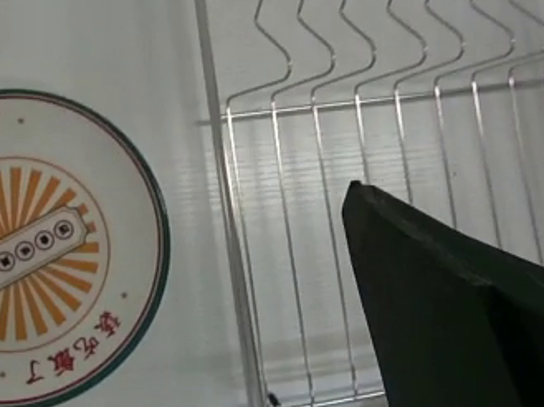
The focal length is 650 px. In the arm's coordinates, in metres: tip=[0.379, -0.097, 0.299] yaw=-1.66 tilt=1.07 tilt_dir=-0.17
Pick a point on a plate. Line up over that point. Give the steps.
Plate: at (57, 285)
Spot straight below the gripper: (103, 223)
Gap right in the picture ~ -0.030 m
Gap up in the picture ~ -0.040 m
Picture right, in the arm's axes = (cos(yaw), sin(yaw)) = (cos(-1.66), sin(-1.66)) = (-0.089, -0.996)
Picture up, in the arm's axes = (-sin(yaw), cos(yaw)) = (0.996, -0.089)
Move = gap right * picture right + gap up * picture up = -0.030 * (-0.089, -0.996) + (-0.040) * (0.996, -0.089) = (-0.037, 0.033) m
Target = tip + move = (0.379, -0.097) + (-0.037, 0.033) = (0.342, -0.064) m
Distance to move = sqrt((-0.037)**2 + 0.033**2) = 0.050 m
Lined up before moving (within 0.02 m)? 0.050 >= 0.02, so no
